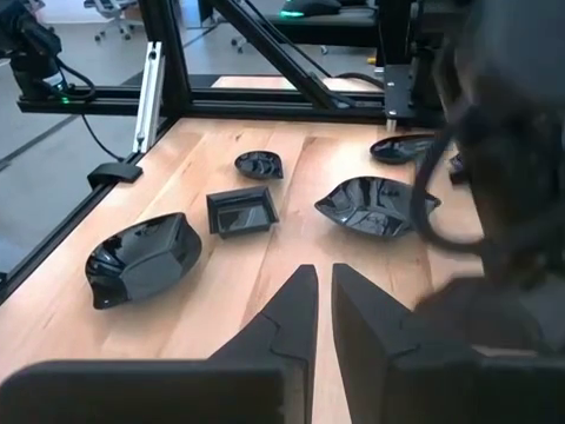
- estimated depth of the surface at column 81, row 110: 62.2 cm
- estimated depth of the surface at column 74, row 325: 28.5 cm
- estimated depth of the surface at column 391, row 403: 6.2 cm
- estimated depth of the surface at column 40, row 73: 59.7 cm
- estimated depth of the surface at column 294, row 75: 50.8 cm
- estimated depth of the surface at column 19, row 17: 54.6 cm
